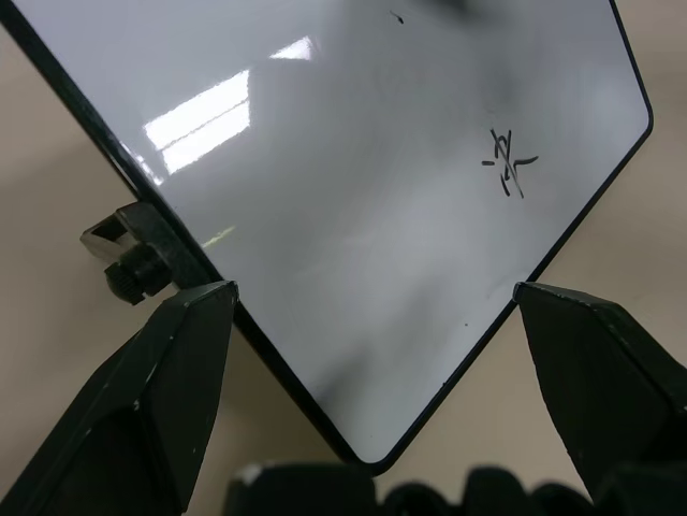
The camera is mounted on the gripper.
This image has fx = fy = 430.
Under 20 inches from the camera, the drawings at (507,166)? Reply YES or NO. YES
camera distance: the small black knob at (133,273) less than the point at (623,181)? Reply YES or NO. YES
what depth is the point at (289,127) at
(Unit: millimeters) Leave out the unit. 136
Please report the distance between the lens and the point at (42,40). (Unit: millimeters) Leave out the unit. 104
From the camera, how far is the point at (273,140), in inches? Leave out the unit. 5.2
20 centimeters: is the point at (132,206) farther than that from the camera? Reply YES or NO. NO
